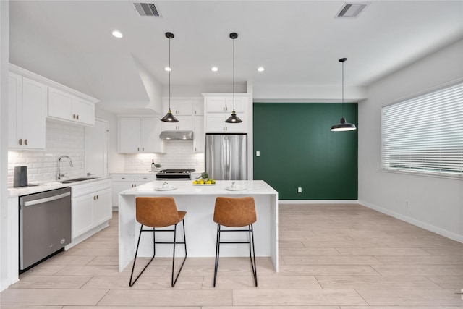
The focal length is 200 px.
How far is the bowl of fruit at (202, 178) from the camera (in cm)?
283.2
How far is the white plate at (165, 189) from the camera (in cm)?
242.5
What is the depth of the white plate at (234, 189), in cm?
243.3
